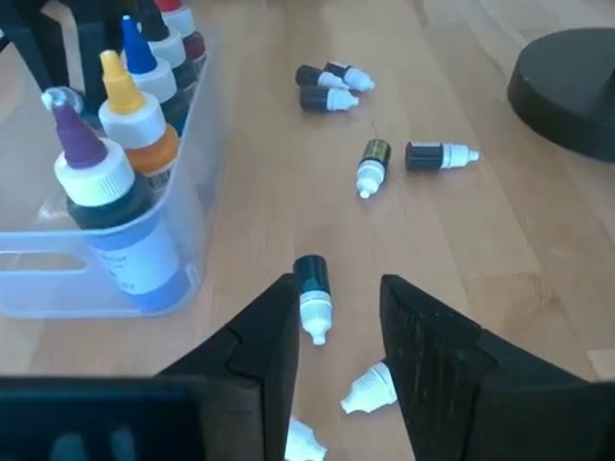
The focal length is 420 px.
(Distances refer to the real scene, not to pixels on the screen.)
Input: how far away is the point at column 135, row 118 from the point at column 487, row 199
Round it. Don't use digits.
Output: Twenty-two centimetres.
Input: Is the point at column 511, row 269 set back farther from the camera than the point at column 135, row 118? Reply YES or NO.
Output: YES.
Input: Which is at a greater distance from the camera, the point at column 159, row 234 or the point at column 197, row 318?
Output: The point at column 197, row 318.
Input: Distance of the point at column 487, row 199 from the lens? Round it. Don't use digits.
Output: Twenty-seven centimetres.
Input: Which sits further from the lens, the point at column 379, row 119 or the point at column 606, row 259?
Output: The point at column 379, row 119.
